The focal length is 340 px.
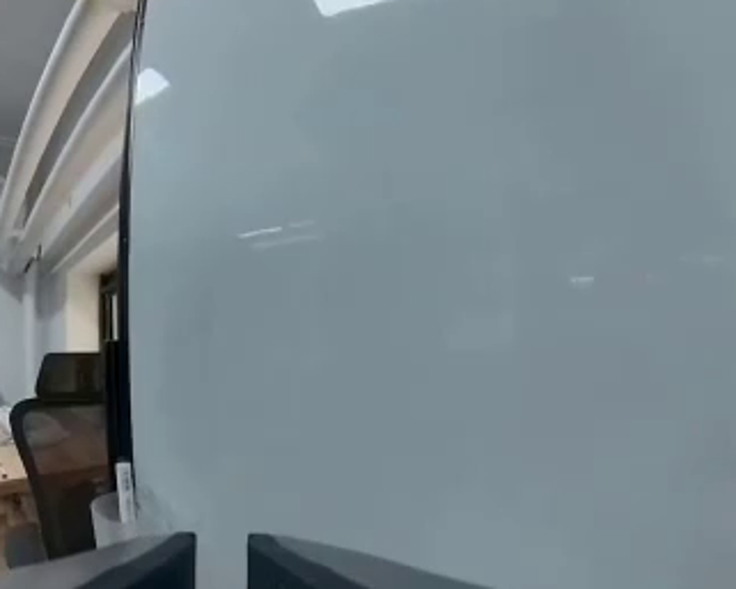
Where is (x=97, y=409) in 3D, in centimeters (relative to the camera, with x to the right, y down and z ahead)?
(-82.0, 33.7, 80.6)

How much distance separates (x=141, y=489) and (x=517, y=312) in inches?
15.07

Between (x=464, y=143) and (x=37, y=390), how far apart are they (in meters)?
1.130

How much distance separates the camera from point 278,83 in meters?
0.277

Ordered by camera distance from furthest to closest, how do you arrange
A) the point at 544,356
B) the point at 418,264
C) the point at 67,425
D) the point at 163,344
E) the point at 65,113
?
the point at 65,113
the point at 67,425
the point at 163,344
the point at 418,264
the point at 544,356

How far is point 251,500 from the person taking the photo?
233mm

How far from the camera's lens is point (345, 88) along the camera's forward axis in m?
0.255

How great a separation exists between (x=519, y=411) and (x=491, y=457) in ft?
0.097

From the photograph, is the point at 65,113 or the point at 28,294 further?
the point at 28,294

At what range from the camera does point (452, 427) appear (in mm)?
201

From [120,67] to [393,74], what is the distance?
1.047 meters

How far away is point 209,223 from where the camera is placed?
28.4 cm

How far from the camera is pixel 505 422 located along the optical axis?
0.634ft

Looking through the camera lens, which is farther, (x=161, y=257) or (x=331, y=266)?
(x=161, y=257)

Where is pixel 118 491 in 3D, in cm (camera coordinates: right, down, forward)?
(-25.4, 20.8, 26.0)

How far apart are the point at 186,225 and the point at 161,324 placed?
99mm

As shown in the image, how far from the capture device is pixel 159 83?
13.48 inches

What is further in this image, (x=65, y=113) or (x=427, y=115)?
(x=65, y=113)

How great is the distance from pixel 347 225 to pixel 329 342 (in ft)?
0.258

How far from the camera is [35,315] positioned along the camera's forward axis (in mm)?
2007

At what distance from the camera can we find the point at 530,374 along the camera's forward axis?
19.4 centimetres

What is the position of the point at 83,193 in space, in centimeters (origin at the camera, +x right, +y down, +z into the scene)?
(-133.2, -59.1, 134.7)

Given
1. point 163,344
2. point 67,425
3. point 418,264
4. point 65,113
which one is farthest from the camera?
point 65,113
